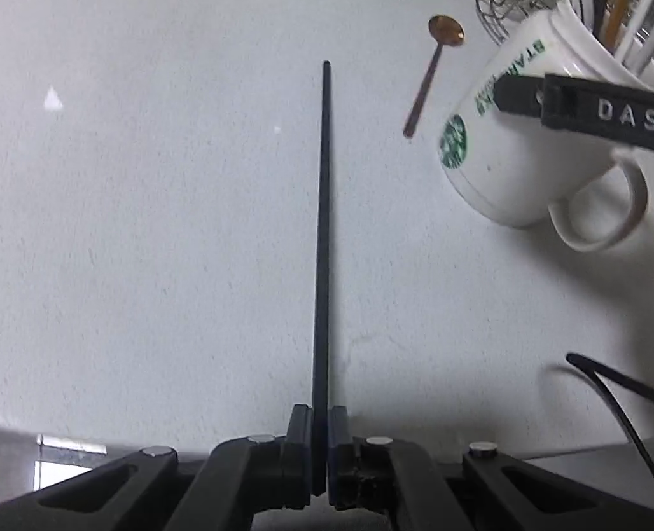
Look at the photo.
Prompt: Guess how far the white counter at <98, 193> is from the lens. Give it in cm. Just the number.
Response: 20.5

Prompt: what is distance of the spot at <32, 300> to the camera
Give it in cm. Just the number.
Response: 17.5

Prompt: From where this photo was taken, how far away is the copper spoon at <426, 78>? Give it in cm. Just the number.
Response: 31.3

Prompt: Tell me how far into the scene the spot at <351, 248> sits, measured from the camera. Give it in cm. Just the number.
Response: 23.2

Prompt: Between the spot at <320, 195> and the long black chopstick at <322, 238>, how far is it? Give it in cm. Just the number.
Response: 2.5

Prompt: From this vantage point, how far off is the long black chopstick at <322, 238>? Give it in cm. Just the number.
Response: 22.7

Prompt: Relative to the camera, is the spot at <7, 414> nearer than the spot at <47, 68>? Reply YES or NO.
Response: YES.

